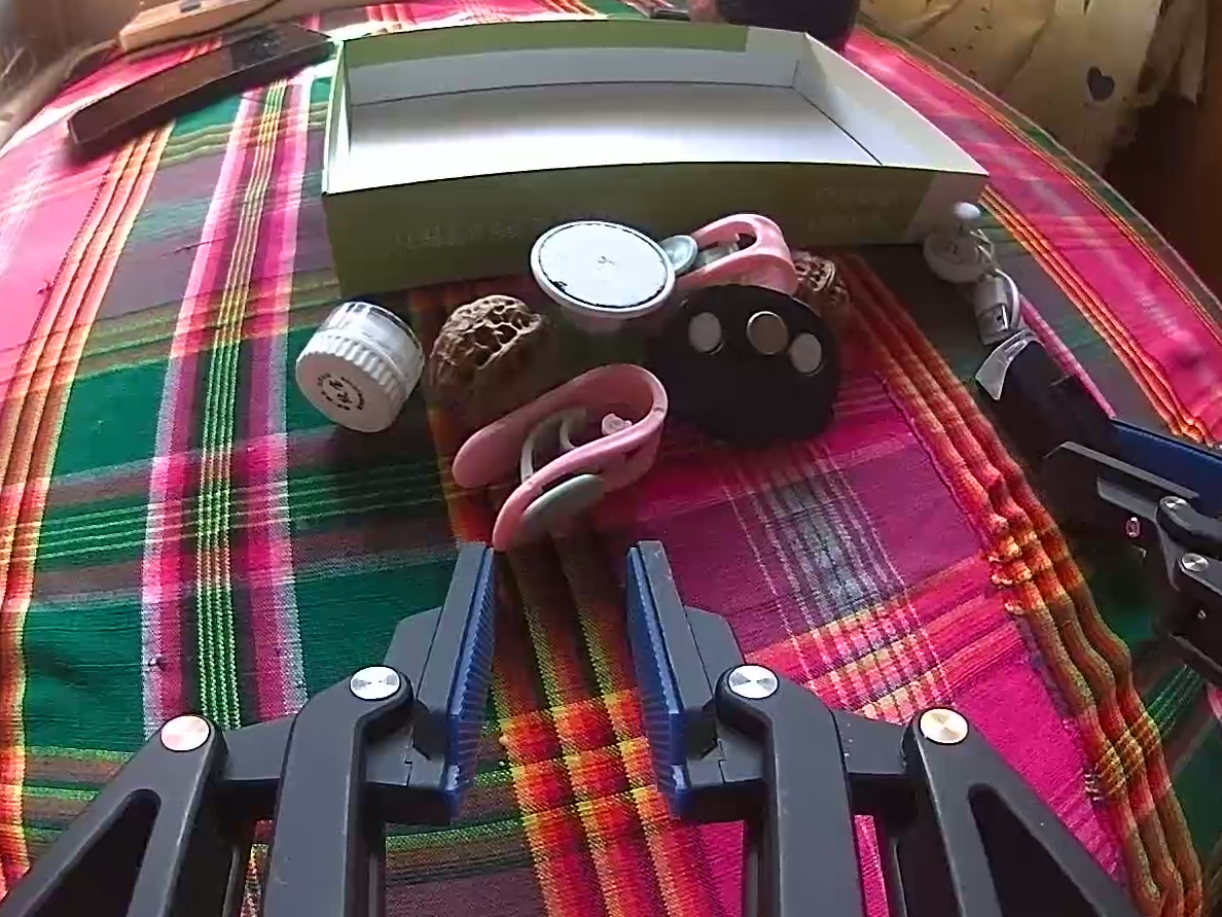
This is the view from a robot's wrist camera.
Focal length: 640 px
(1) Can the hand, opened 0.02 meters, get around the walnut seen at 488,362? Reply YES or NO.
Solution: NO
(2) Looking at this photo, is the green-sided box seen at 465,139 or the pink clip seen at 619,403 farther from where the picture was taken?
Solution: green-sided box
(3) In this picture, how far from the camera is the walnut seen at 488,362? Use m. Number only.
Solution: 0.134
